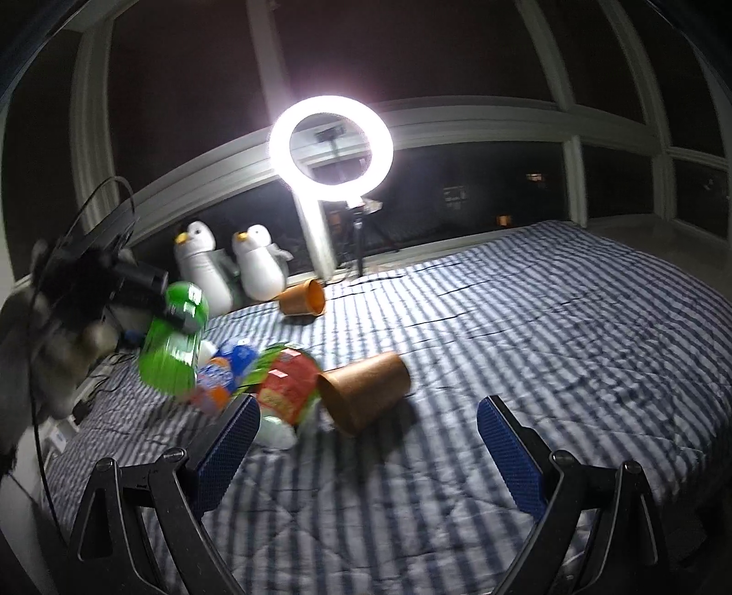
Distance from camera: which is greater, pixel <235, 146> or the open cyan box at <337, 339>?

I can't find the open cyan box in this picture.

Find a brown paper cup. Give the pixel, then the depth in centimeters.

<366, 389>, 25.5 centimetres

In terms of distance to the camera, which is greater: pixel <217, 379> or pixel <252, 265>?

pixel <252, 265>

